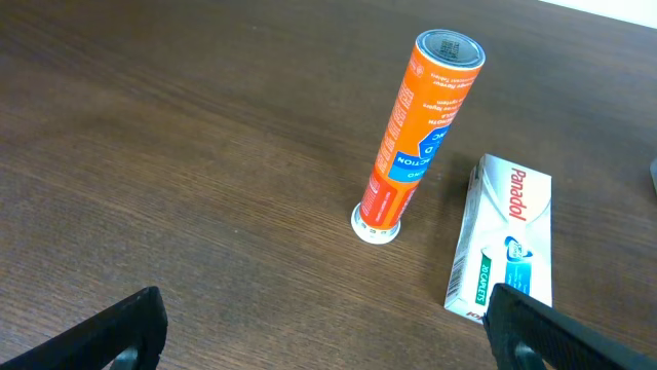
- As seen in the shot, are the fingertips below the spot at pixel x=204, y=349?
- no
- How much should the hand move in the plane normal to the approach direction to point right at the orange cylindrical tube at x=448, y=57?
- 0.047 m to the right, 0.060 m up
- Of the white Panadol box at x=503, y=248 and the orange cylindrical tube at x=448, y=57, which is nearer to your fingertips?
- the orange cylindrical tube
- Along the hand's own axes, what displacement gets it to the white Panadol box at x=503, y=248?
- 0.109 m to the right, 0.054 m down, 0.098 m forward
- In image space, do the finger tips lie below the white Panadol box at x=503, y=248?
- yes
